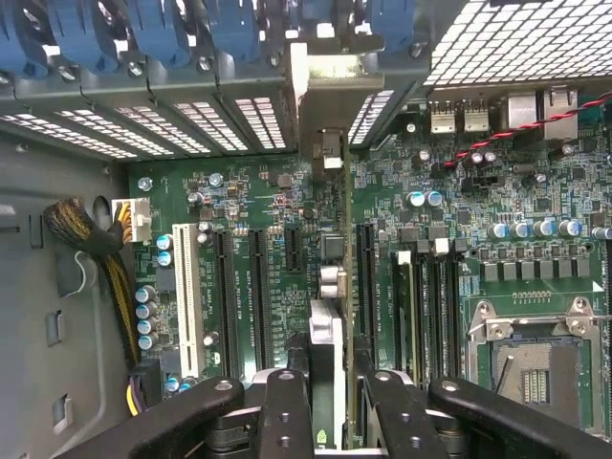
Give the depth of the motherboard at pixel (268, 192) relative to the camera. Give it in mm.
220 mm from the camera.
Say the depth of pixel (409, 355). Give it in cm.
Pixel (409, 355) sits about 21.7 cm away.
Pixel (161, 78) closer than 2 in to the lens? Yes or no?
No.
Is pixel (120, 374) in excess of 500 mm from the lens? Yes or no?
No.
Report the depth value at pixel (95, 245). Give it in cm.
That's 16.1 cm.
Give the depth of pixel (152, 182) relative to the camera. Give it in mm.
It's 222 mm away.
